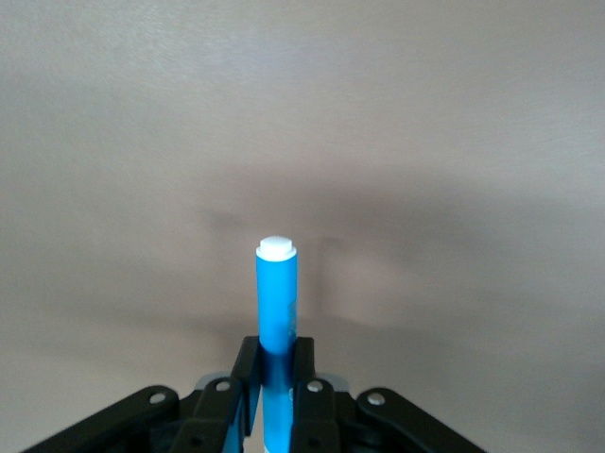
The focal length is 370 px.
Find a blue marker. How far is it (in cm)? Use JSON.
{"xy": [276, 254], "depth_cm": 13.3}
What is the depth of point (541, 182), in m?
0.171
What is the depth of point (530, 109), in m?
0.162
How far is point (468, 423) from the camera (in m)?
0.208
